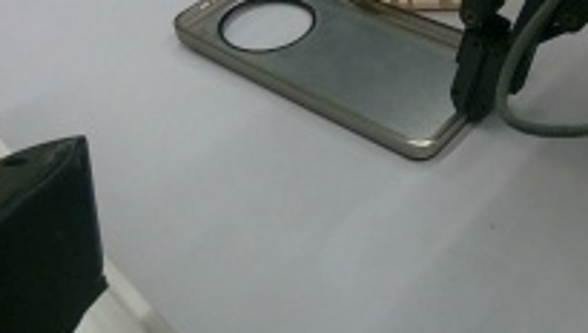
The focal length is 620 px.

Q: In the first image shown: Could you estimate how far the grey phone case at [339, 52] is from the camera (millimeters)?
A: 315 mm.
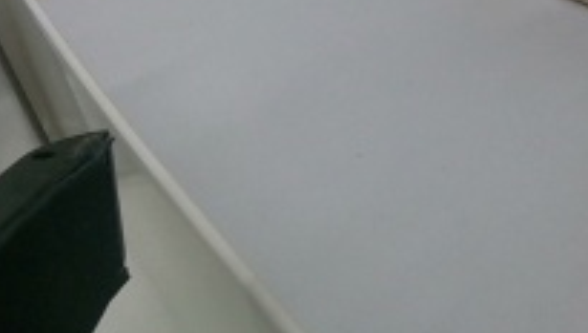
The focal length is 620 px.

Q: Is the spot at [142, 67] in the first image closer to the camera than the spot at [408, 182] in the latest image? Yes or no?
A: No.
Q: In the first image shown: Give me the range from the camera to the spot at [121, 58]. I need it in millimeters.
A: 344 mm.
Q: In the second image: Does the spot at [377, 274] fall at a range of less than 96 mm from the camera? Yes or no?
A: No.
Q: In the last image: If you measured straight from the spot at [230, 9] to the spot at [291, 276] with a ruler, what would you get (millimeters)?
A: 201 mm.
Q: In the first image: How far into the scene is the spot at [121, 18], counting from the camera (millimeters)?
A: 374 mm.
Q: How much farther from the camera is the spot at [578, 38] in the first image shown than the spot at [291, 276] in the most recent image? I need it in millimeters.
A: 63 mm.
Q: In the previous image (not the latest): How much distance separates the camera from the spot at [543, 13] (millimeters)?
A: 202 mm.
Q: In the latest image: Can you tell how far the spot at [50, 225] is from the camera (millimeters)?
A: 78 mm.
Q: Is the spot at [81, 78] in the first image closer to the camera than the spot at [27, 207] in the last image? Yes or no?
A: No.
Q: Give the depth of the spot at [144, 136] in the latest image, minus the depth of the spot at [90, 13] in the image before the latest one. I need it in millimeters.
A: -84 mm.
